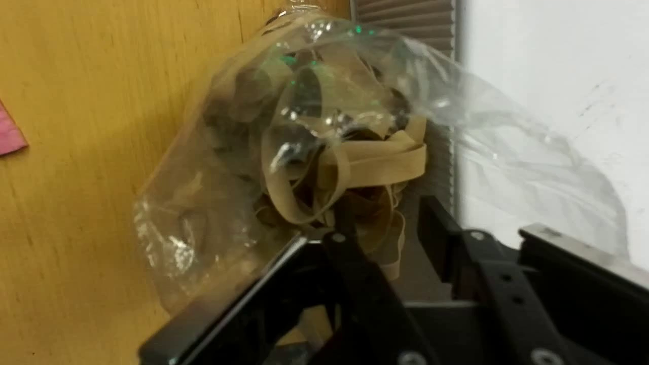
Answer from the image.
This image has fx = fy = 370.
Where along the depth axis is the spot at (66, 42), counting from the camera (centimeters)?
28.9 cm from the camera.

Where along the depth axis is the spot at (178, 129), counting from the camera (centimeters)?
32.5 cm from the camera.

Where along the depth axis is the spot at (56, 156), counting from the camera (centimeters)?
31.5 cm from the camera.

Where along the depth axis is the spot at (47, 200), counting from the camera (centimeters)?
32.5 cm from the camera.

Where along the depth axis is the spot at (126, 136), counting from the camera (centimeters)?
32.0 cm from the camera.

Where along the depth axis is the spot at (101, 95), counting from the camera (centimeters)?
30.6 cm from the camera.

